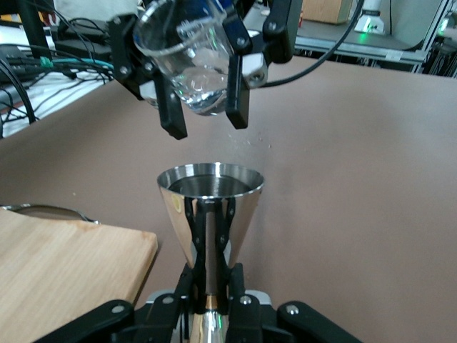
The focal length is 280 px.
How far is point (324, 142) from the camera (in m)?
0.495
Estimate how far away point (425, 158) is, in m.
0.480
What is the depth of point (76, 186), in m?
0.334
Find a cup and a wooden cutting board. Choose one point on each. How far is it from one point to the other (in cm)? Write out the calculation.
Cup: pixel (180, 33), depth ~ 17.6 cm
Wooden cutting board: pixel (64, 267), depth ~ 22.6 cm
Gap across the image ~ 19.7 cm
Depth gap = 22.6 - 17.6 = 5.0 cm
Total distance = sqrt(gap across the image**2 + depth gap**2) = sqrt(19.7**2 + 5.0**2) = 20.3 cm
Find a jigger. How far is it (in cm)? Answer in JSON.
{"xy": [210, 198], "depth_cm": 10.1}
